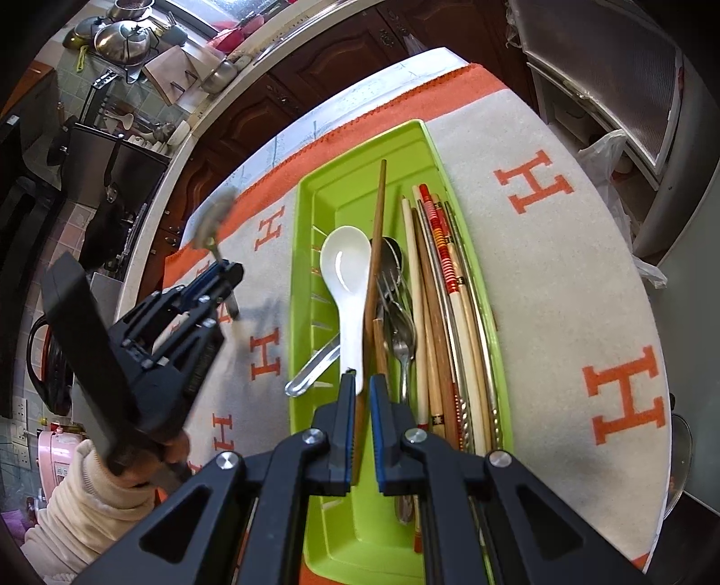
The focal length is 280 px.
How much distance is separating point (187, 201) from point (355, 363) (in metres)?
0.768

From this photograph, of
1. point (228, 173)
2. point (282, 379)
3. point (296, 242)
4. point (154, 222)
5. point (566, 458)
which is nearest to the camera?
point (566, 458)

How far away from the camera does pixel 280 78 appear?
0.549 metres

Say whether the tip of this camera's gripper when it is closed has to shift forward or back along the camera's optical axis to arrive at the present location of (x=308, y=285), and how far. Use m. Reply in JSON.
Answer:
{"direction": "forward", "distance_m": 0.050}

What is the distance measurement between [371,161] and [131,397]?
0.735 feet

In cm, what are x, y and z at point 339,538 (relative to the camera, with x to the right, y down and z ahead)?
(-1.3, 14.5, 13.0)

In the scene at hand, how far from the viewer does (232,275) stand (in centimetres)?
19.2

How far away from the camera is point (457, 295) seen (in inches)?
5.72

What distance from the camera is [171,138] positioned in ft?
2.290

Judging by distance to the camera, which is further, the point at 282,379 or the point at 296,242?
the point at 282,379

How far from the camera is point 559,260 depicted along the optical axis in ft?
0.407

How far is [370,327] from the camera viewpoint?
16.2cm

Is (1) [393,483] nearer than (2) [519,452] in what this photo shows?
Yes

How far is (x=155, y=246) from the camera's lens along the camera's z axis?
51.9cm

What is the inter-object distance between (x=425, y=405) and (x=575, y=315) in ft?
0.316

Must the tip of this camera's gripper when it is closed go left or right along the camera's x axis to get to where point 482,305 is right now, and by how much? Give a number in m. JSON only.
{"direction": "right", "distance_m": 0.050}

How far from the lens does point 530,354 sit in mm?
124

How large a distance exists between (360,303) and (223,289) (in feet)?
0.322

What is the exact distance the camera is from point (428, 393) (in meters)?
0.144

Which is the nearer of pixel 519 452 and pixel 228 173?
pixel 519 452

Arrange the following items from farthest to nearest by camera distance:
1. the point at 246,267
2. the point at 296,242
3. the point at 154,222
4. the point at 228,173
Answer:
1. the point at 228,173
2. the point at 154,222
3. the point at 246,267
4. the point at 296,242

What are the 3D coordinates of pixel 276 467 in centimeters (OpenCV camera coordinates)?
(-2.2, 4.1, 6.1)

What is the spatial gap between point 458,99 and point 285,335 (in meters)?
0.277

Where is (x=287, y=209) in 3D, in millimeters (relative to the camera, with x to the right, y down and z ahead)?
(-81, -110, 281)

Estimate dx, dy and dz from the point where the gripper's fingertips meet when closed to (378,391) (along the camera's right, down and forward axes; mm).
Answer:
(5, -6, -29)

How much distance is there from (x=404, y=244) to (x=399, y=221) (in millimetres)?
22

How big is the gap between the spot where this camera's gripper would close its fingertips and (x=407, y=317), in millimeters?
50
